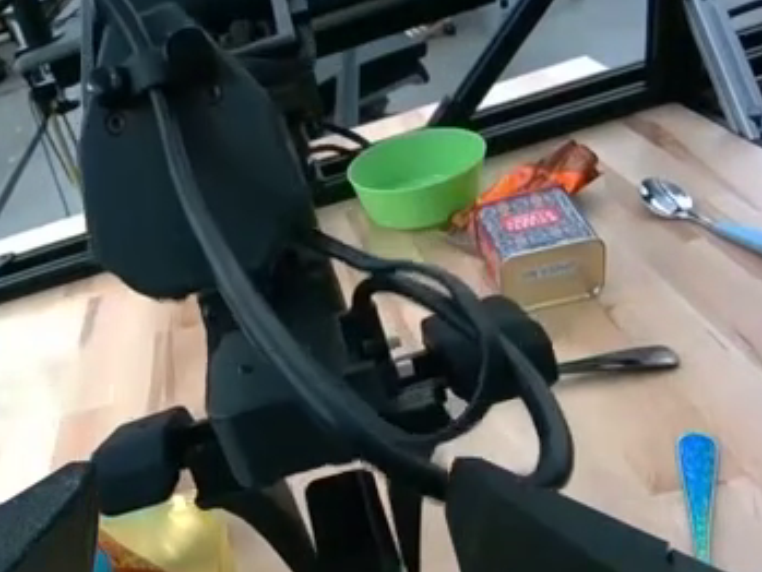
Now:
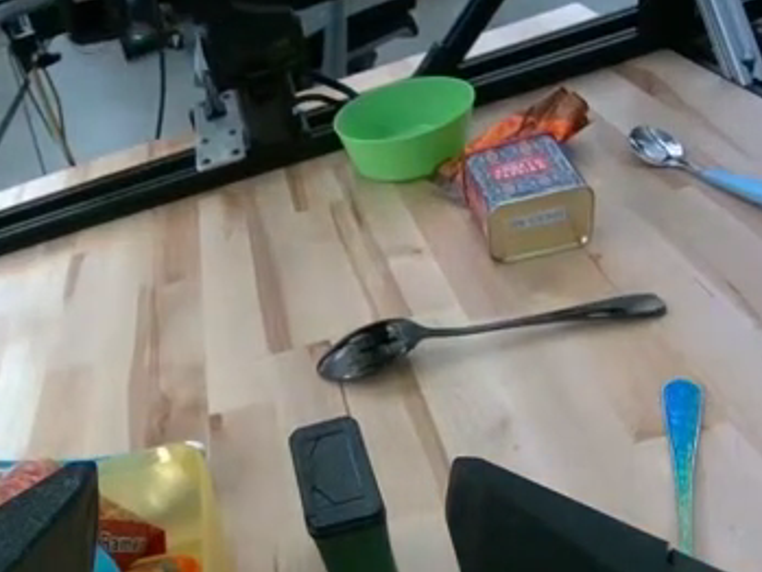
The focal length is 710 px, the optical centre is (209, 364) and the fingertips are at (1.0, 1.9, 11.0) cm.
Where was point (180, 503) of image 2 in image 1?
[194, 550]
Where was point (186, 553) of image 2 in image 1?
out of view
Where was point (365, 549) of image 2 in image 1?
out of view
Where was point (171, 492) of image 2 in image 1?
[185, 539]
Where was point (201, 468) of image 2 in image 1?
[216, 516]
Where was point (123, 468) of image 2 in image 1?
[138, 515]
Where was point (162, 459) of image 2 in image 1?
[177, 507]
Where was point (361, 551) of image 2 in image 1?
out of view
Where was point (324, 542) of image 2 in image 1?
out of view
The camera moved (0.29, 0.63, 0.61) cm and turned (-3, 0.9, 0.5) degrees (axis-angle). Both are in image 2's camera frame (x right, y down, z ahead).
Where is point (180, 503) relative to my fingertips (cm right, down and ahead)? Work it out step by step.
In image 1: (194, 550)
Lens distortion: small
With the camera's turn undone = (194, 550) rotated by (3, -0.9, -0.5) degrees = (185, 511)
Parallax in y = 511 - 503 = 8 px, too small to triangulate
Depth by eye ~ 36.6 cm
Right of the camera = (x - centre x) * depth / focal length = (180 - 209) * 36.6 / 710 = -1.5 cm
Down from the camera = (y - centre y) * depth / focal length = (503 - 364) * 36.6 / 710 = 7.2 cm
From the fingertips = (right, down, depth) - fingertips = (-1.5, 7.2, 36.6) - (1.0, 1.9, 11.0) = (-2.5, 5.3, 25.6) cm
If I closed now, would that point be between the fingertips? no
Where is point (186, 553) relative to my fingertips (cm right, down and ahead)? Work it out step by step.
In image 1: out of view, so can't triangulate
Depth by eye ~ 36.7 cm
Right of the camera = (x - centre x) * depth / focal length = (186 - 209) * 36.7 / 710 = -1.2 cm
Down from the camera = (y - centre y) * depth / focal length = (553 - 364) * 36.7 / 710 = 9.8 cm
From the fingertips = (right, down, depth) - fingertips = (-1.2, 9.8, 36.7) - (1.0, 1.9, 11.0) = (-2.2, 7.9, 25.7) cm
If I closed now, would that point be between the fingertips? no
